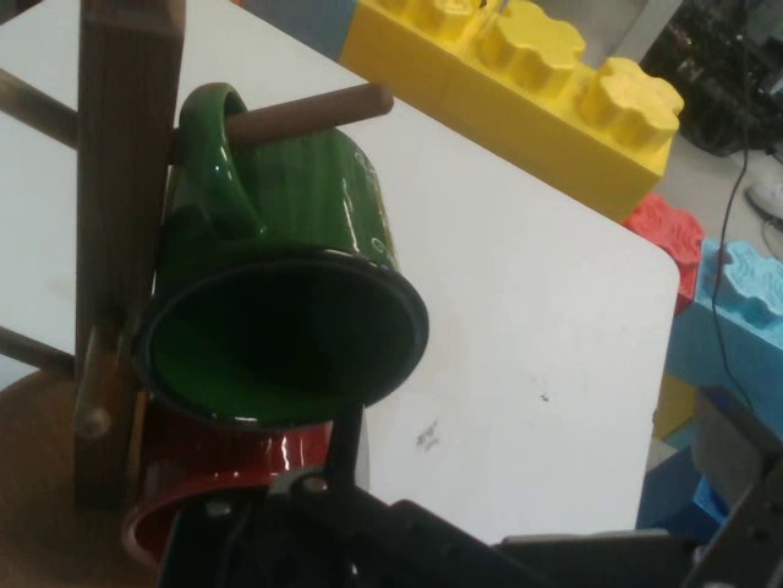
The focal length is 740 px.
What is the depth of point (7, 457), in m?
0.378
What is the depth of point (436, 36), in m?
0.932
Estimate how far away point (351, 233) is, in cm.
21.8
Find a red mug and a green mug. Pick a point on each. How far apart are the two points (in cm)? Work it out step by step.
Red mug: at (191, 458), depth ~ 29.1 cm
Green mug: at (284, 321), depth ~ 27.9 cm
Gap in the image plane ~ 6.6 cm
Depth gap = 29.1 - 27.9 = 1.2 cm
Straight-line distance = sqrt(gap in the image plane**2 + depth gap**2) = sqrt(6.6**2 + 1.2**2) = 6.7 cm
